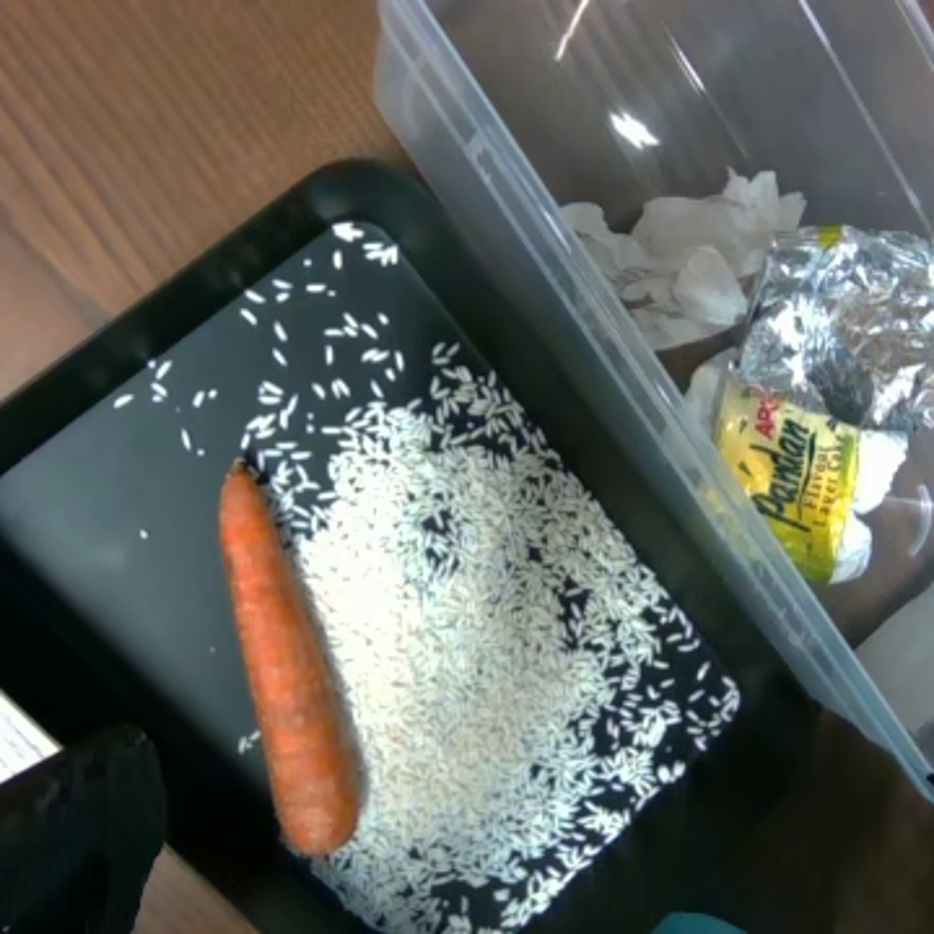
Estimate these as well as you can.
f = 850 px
[request] Is the carrot closer to the image's left edge than to its right edge?
[reply] yes
[request] If you stood beside the camera facing the same way as the lens, which side is the black tray seen at <86, 683> on, right or left?
[reply] left
